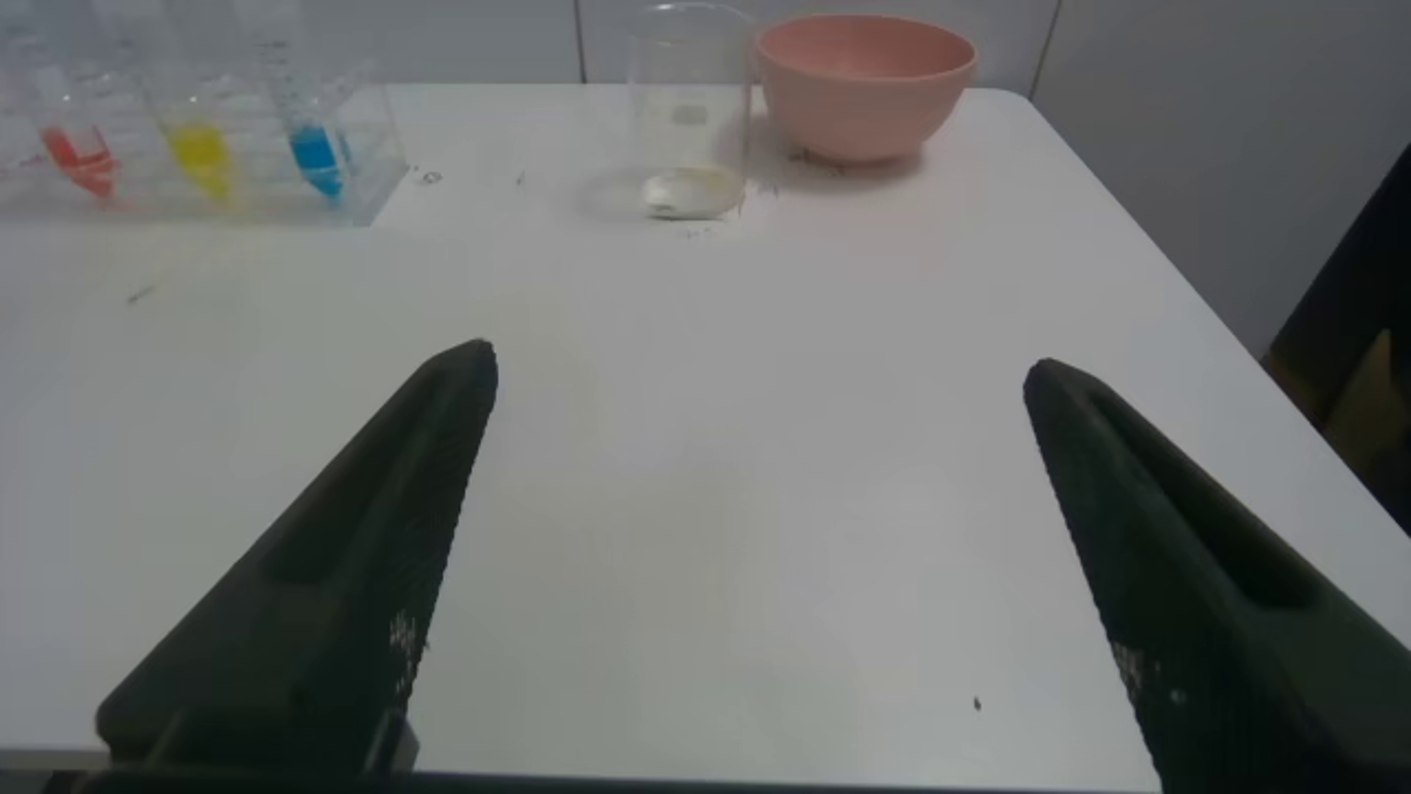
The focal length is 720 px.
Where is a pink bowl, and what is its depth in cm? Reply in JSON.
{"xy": [913, 58], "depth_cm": 52.7}
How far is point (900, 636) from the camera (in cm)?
23.9
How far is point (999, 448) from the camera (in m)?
0.303
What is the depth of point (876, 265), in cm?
41.0
